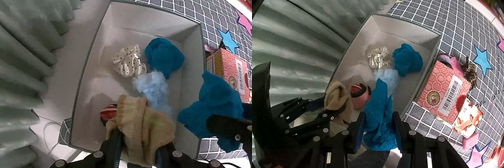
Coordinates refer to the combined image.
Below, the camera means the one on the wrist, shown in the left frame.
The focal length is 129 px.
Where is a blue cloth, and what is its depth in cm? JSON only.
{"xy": [164, 56], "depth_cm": 26.0}
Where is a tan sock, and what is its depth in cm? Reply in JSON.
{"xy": [144, 126], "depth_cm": 9.9}
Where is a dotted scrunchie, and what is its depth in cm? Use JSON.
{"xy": [128, 60], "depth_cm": 23.5}
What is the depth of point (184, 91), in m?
0.280
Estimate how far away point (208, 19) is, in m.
0.369
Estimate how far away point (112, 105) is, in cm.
24.0
